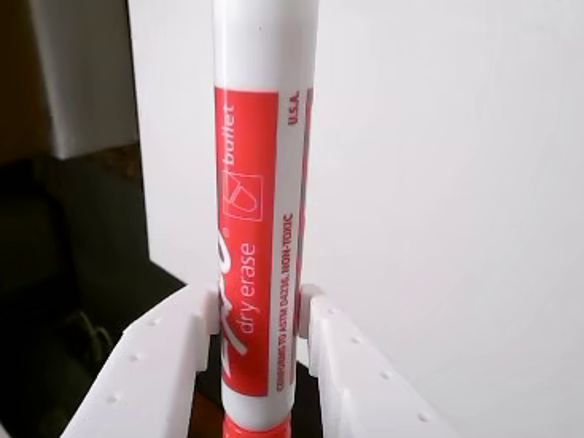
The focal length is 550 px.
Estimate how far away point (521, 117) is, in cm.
24.9
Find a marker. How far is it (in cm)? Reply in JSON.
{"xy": [266, 249], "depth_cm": 13.2}
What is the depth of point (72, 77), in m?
0.701
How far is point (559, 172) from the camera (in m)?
0.244
